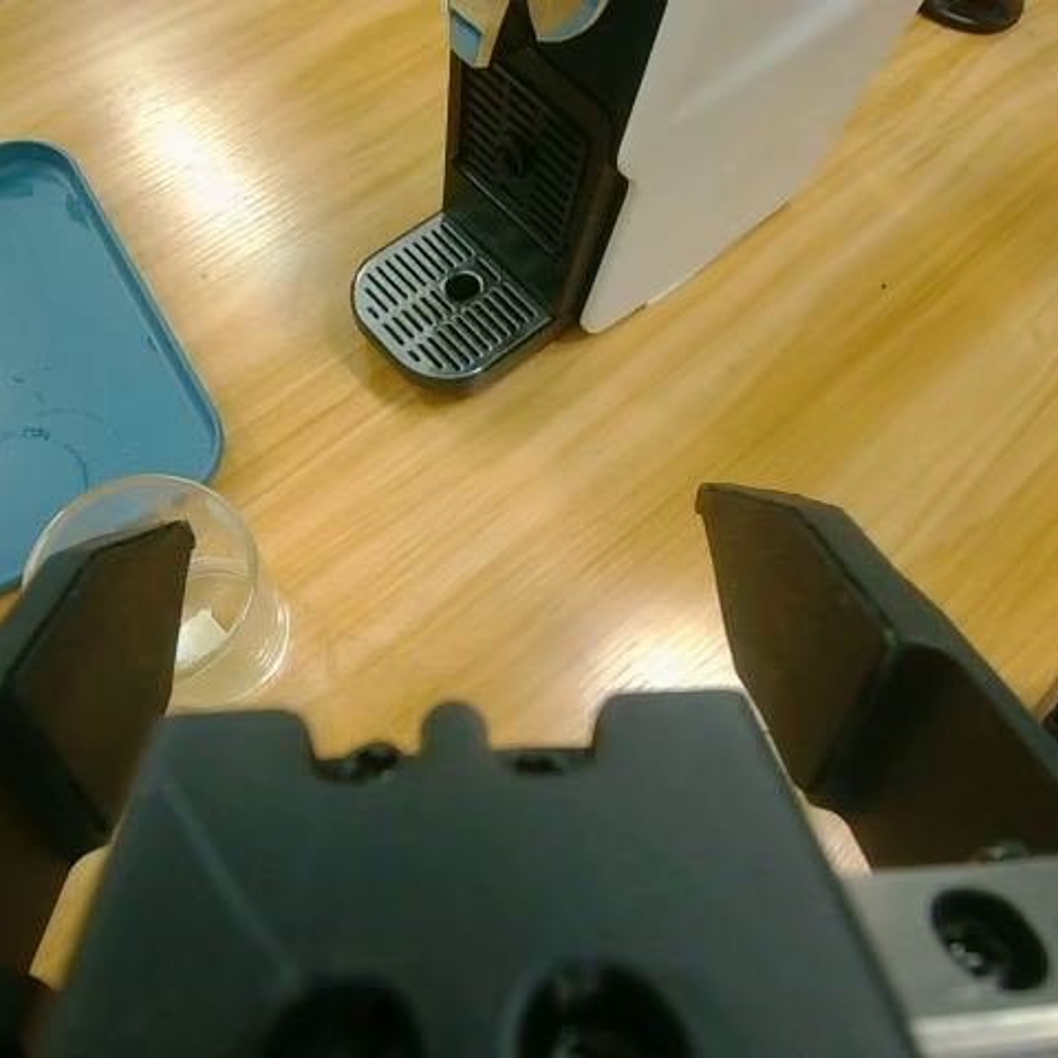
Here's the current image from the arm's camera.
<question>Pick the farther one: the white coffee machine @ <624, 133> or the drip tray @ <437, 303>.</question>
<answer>The drip tray, by depth.</answer>
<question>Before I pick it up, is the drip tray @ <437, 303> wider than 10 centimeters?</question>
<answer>No</answer>
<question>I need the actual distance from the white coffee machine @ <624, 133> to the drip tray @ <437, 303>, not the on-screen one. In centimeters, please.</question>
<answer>Best guess: 11.4 centimeters.</answer>
